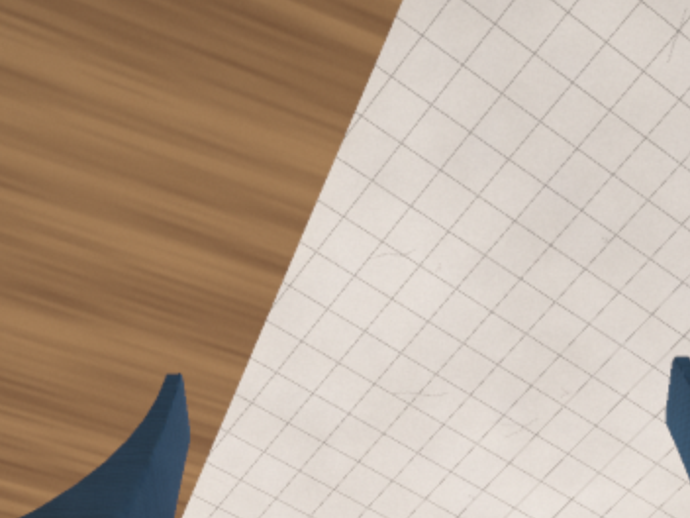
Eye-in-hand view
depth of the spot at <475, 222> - 25.4cm
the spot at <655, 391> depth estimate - 28.0cm
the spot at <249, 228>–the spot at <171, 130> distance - 3.2cm
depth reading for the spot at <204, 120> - 23.9cm
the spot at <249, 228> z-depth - 25.2cm
